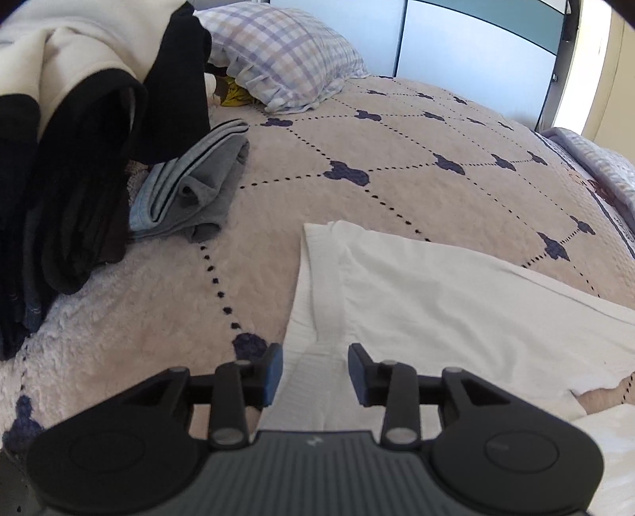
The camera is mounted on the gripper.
Measured from the camera, the surface at column 349, row 82 is 802 mm away.
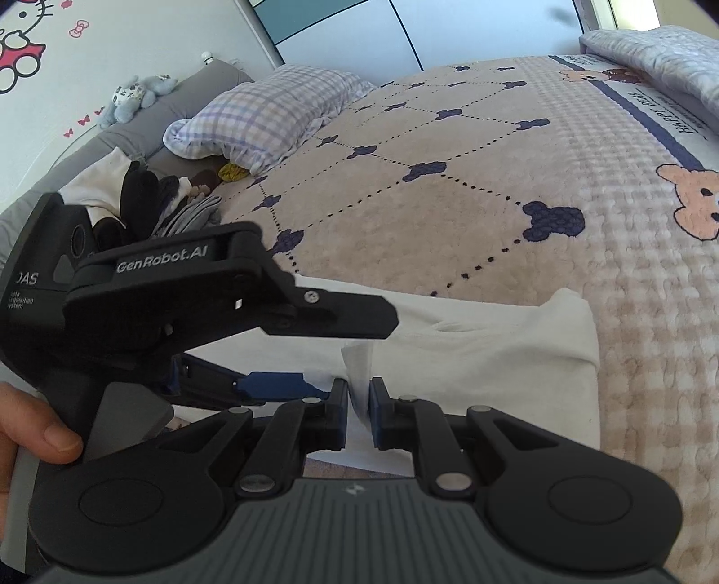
Measured from the camera, the surface at column 430, row 142 is 506 mm away.
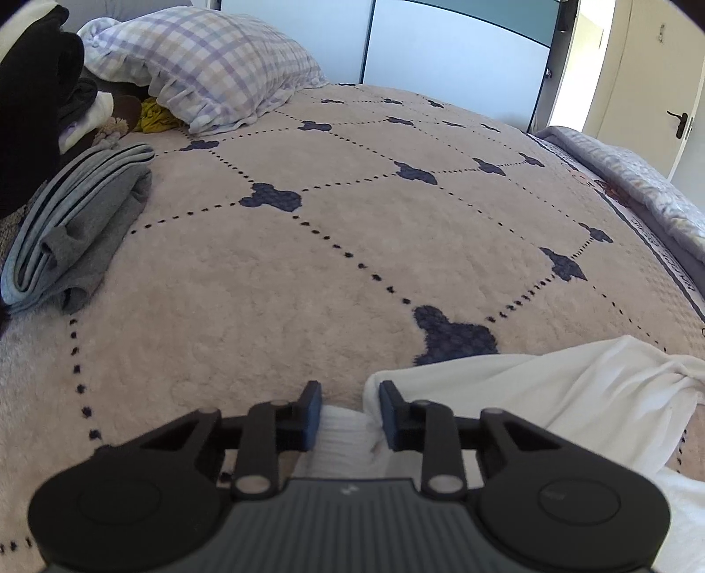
Measured from the camera, the surface at column 553, row 279 is 278 mm away.
